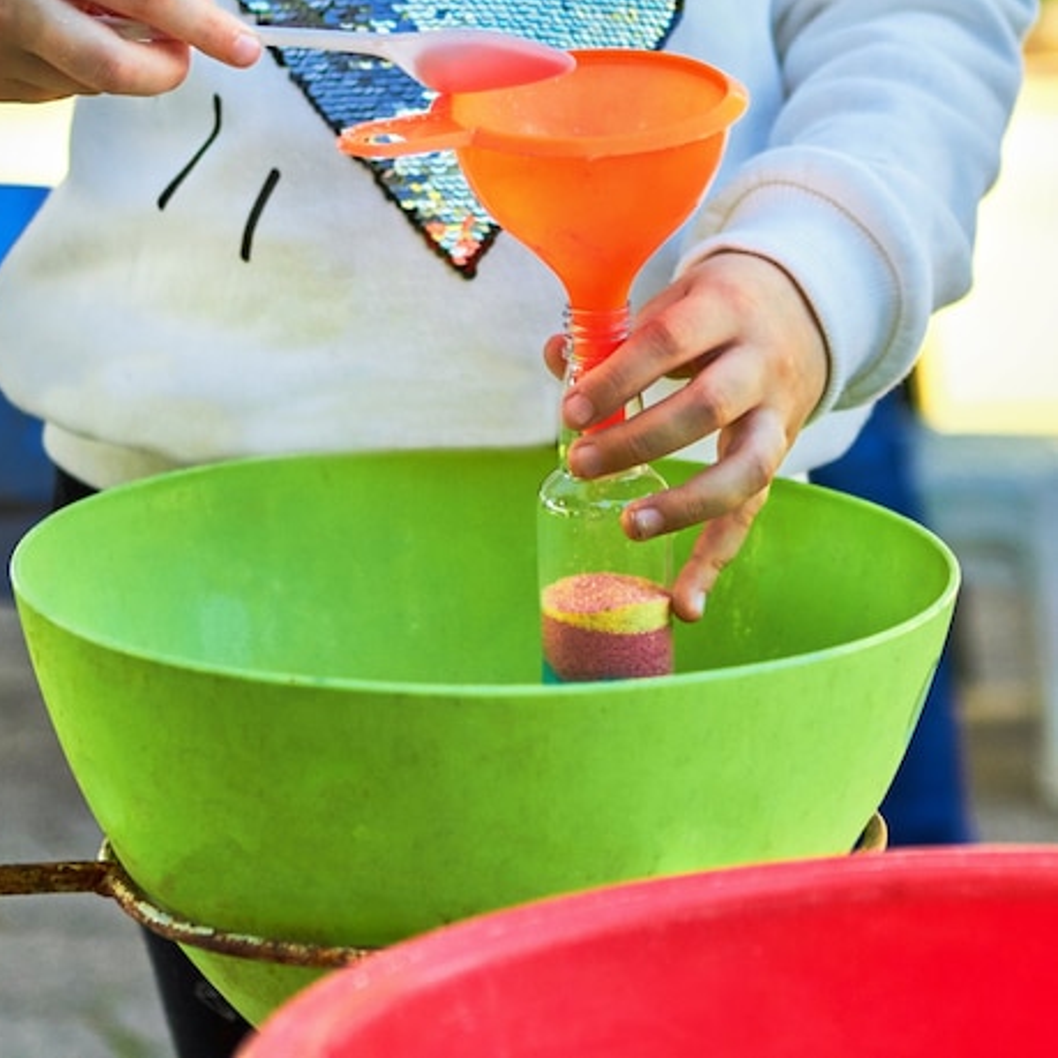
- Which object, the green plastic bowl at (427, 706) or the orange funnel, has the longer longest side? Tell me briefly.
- Looks like the green plastic bowl.
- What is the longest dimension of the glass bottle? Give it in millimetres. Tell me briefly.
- It measures roughly 109 mm.
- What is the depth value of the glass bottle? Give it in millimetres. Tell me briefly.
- Roughly 1114 mm from the viewpoint.
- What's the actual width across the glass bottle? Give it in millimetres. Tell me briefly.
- Around 40 mm across.
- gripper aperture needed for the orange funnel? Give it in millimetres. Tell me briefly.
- Close to 73 mm.
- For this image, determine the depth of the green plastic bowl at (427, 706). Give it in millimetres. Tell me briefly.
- 942 mm or so.
